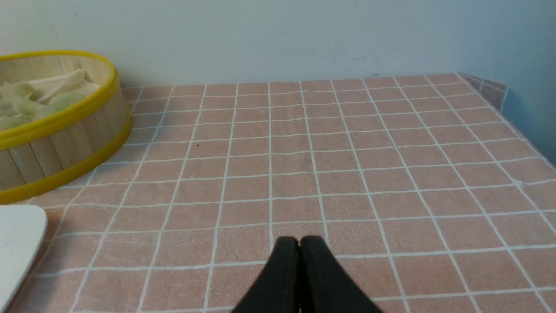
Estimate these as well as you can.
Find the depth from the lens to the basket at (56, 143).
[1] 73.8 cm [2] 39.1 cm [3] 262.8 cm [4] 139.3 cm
2
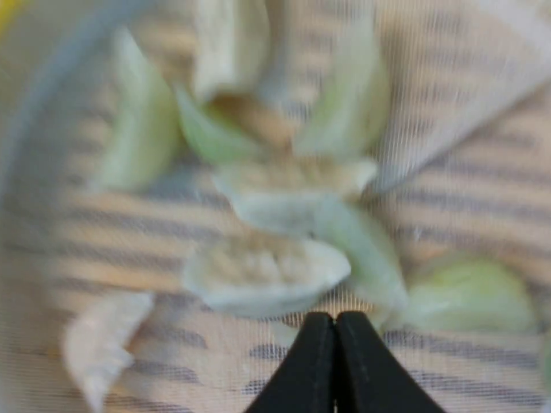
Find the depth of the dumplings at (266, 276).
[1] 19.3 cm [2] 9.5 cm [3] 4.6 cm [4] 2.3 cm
1
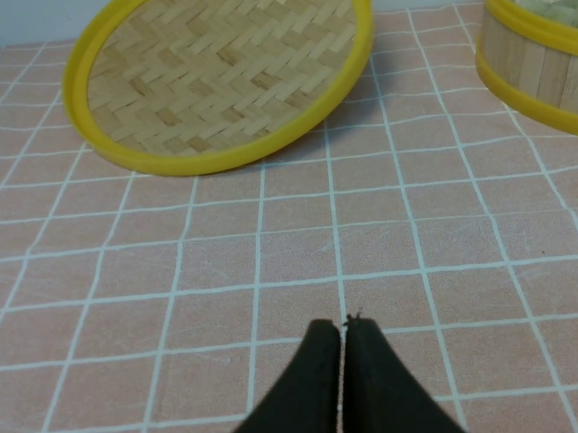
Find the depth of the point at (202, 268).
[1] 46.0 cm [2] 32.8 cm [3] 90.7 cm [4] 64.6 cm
2
